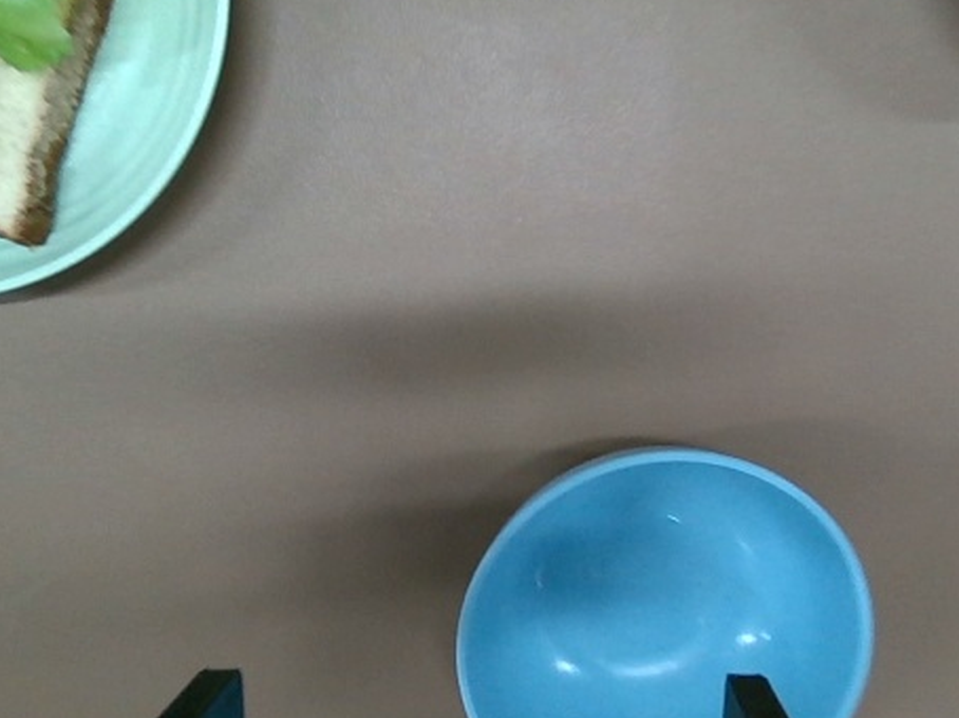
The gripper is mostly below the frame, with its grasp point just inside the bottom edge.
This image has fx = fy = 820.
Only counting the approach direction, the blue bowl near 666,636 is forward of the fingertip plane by 13.5 centimeters.
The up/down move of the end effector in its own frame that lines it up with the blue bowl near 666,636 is 4.4 centimeters down.
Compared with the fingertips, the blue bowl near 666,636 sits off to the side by 5.7 centimeters to the right.
